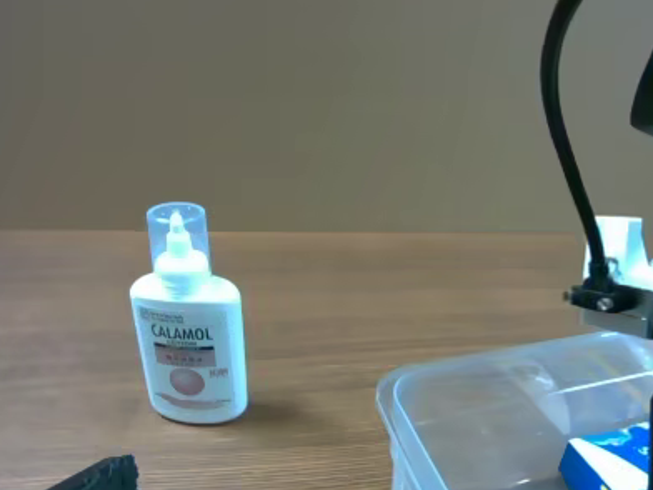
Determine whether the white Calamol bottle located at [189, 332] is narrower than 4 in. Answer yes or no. yes
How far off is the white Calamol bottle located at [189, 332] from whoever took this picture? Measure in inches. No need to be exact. 12 in
